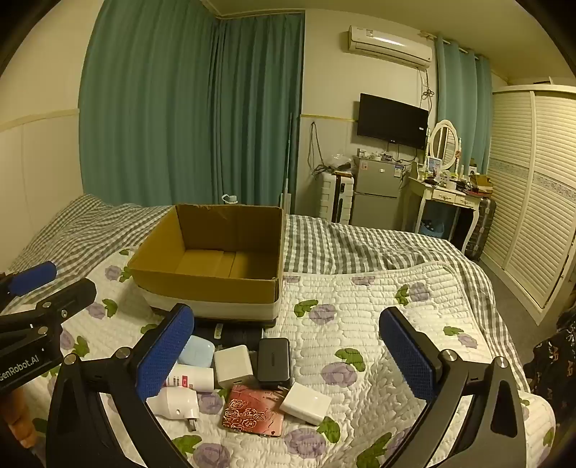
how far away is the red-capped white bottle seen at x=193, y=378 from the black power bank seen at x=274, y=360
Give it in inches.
approx. 4.2 inches

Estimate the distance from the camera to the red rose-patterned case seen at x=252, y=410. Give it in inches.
approx. 8.0 inches

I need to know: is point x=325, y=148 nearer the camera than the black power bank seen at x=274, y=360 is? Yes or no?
no

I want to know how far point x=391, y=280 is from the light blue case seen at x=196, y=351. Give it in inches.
approx. 14.3 inches

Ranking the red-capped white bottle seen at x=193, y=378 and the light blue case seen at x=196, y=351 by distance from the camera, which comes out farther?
the light blue case

